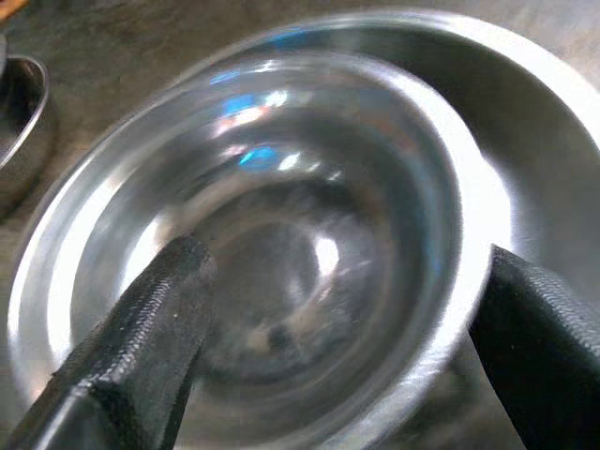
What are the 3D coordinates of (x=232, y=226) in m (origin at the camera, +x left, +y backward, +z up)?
(0.026, -0.144, -0.002)

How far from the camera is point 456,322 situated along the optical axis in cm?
7.3

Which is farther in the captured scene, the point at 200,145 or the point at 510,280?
the point at 200,145

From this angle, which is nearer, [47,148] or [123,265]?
[123,265]

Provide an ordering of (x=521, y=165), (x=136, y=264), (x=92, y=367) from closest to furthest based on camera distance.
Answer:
(x=92, y=367) → (x=521, y=165) → (x=136, y=264)

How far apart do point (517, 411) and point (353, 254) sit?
0.201 feet

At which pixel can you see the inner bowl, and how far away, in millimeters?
(282,243), 136 millimeters

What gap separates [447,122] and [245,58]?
0.099 m

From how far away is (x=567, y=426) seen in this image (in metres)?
0.061

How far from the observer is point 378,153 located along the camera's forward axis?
11.8 cm

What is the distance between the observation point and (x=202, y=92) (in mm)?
150

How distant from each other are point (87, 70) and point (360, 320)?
0.959ft

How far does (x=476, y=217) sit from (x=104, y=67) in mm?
297

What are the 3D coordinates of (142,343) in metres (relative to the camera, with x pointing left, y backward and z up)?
(0.026, -0.061, -0.020)

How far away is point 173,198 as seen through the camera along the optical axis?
0.154 m

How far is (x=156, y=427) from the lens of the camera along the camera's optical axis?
63 millimetres

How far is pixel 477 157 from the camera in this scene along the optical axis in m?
0.092

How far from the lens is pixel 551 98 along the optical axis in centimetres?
11.2
